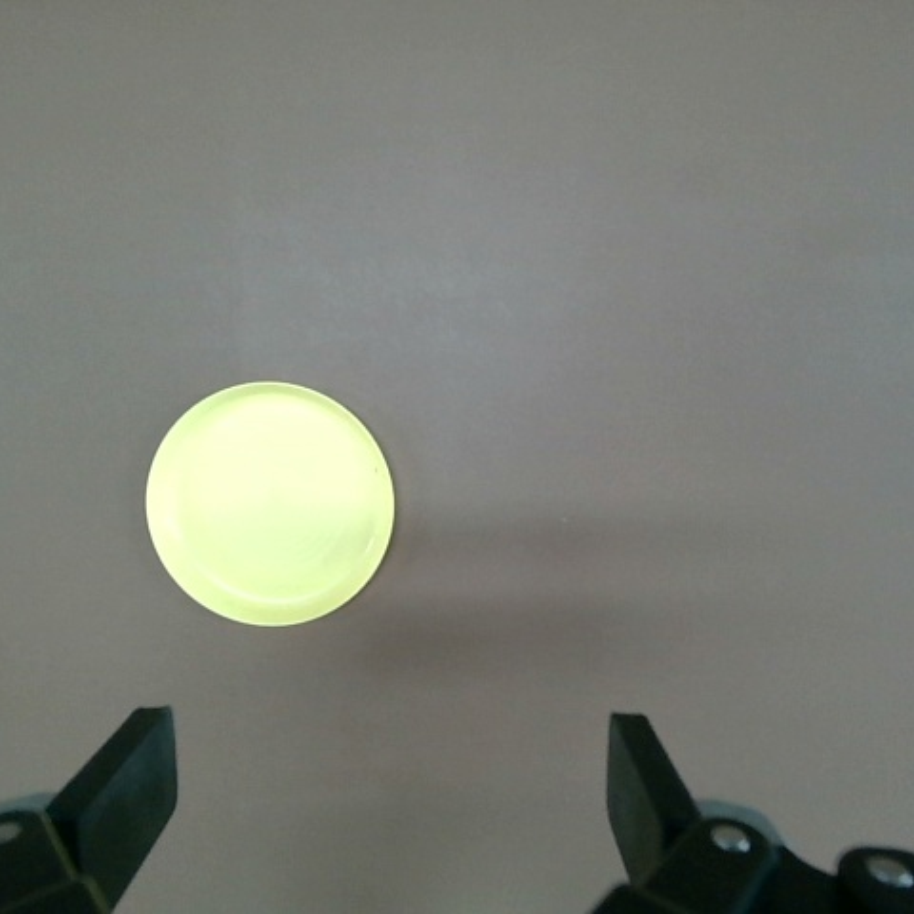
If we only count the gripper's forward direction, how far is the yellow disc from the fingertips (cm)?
approximately 40.4 centimetres
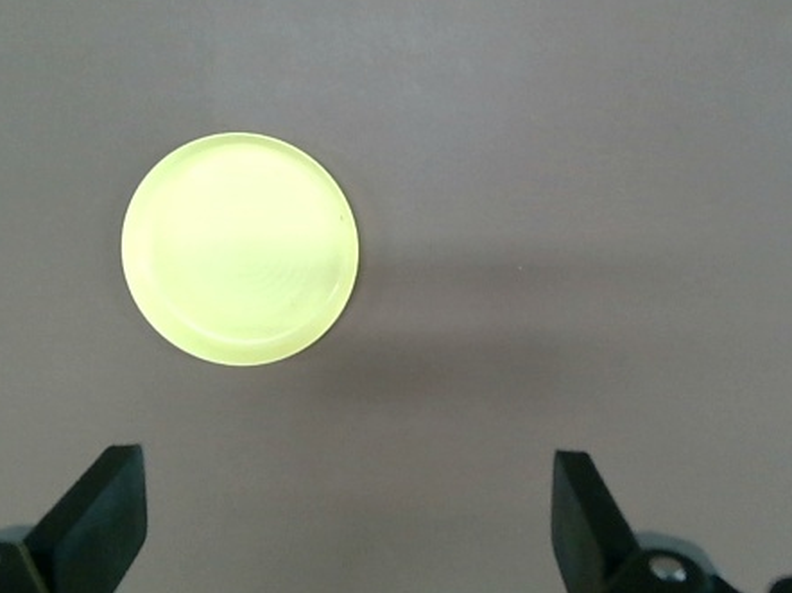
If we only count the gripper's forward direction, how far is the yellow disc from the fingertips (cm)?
approximately 39.6 centimetres
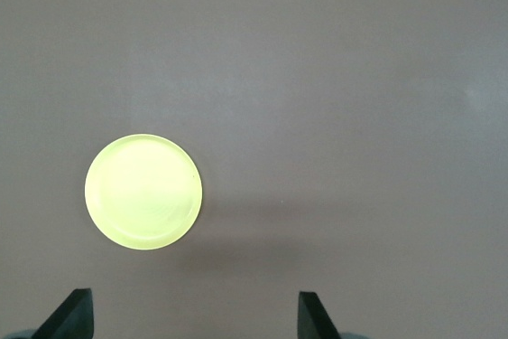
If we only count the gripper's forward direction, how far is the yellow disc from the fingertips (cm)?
approximately 40.5 centimetres
